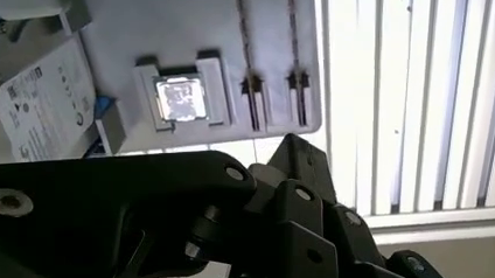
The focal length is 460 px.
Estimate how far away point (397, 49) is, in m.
0.349
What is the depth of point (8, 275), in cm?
6.8
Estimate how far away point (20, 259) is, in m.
0.067
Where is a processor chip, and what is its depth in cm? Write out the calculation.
Location: (181, 102)
Edges: (158, 102), (203, 96)
Size in pixels = √((203 - 158)² + (102 - 96)²) = 45 px
True size ≈ 3.5 cm
Distance from the camera = focal length × true size / size in pixels = 460 × 3.5 / 45 = 35.8 cm
